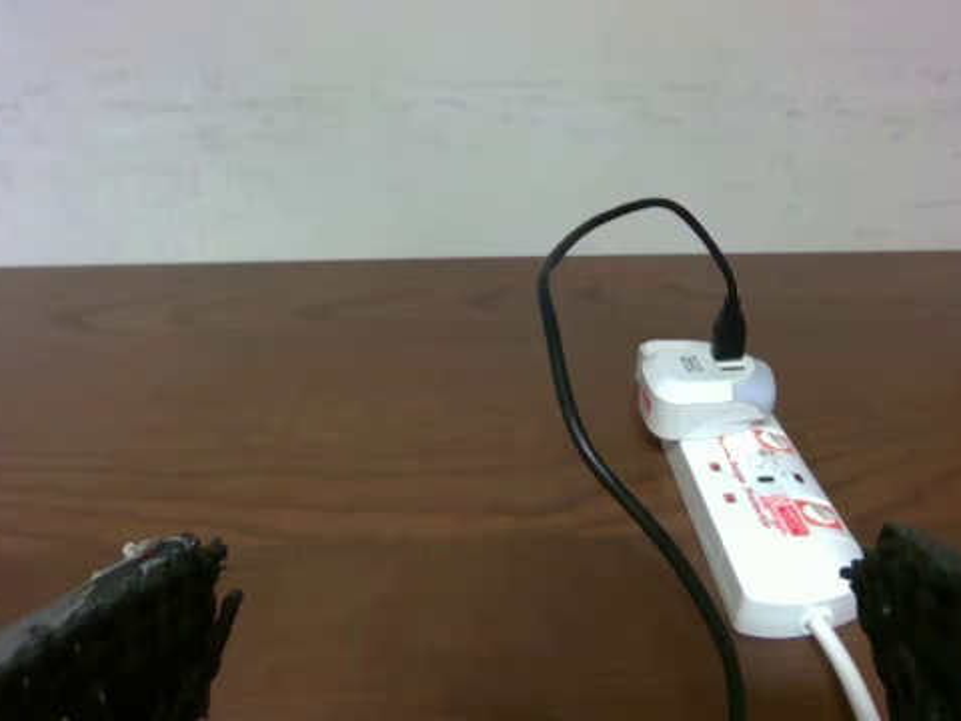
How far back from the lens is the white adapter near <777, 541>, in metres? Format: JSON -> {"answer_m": 0.287}
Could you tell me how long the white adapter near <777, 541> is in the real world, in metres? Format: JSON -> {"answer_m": 0.150}
